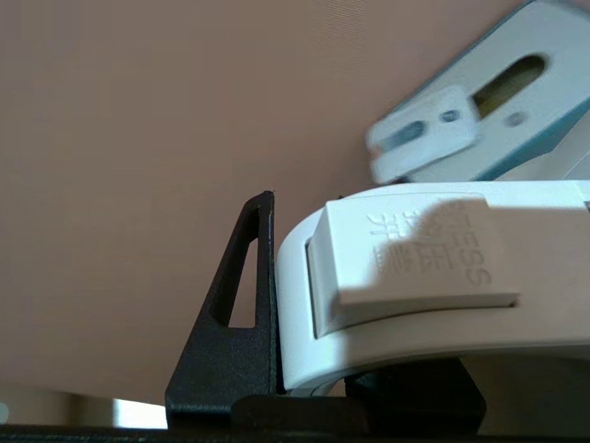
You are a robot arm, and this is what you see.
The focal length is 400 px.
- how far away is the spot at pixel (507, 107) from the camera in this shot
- Approximately 12.1 in.
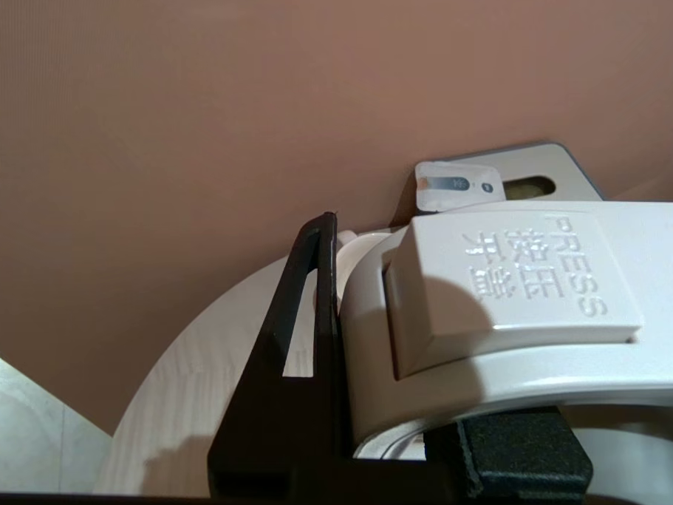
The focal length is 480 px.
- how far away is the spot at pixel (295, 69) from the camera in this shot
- Approximately 15.2 in.
